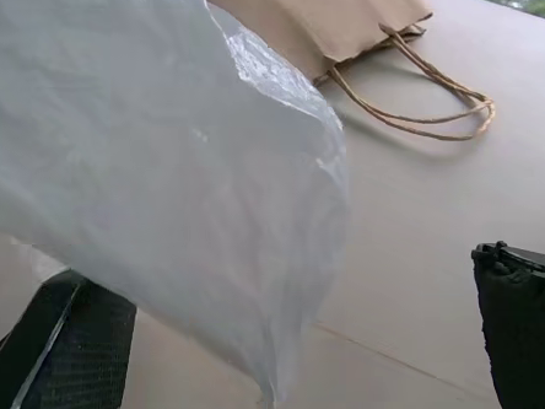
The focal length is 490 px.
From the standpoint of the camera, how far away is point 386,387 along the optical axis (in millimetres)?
175

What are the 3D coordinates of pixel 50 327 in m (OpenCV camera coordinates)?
(-0.030, 0.017, 0.063)

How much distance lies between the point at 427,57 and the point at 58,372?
33.1cm

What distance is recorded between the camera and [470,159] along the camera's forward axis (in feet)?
0.939

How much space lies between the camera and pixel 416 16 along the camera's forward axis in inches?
13.39

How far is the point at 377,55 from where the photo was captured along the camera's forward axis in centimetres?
32.2

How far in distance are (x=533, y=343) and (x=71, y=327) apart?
7.0cm

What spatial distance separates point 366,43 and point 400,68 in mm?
31

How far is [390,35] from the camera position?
0.322 m

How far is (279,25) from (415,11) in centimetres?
11.2

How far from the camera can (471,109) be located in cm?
30.7

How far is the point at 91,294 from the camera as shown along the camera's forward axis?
2.88 inches

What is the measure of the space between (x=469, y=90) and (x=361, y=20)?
0.084m

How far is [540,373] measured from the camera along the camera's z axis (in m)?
0.074

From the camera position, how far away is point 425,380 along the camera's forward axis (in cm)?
17.8

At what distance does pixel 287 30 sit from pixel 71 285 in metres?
0.252

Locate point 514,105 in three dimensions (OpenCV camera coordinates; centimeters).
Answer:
(16.2, -6.6, 32.8)

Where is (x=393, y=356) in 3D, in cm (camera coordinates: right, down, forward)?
(4.7, 5.9, 18.6)
